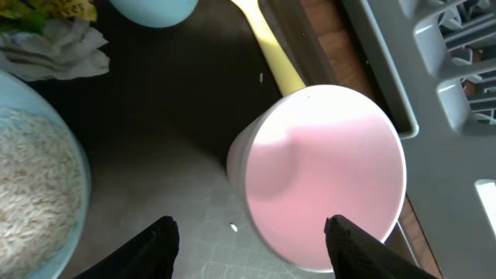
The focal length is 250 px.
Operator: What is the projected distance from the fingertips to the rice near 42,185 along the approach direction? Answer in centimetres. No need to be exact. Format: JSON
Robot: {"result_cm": 4}
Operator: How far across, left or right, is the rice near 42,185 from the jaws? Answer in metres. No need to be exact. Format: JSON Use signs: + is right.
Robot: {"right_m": -0.11}
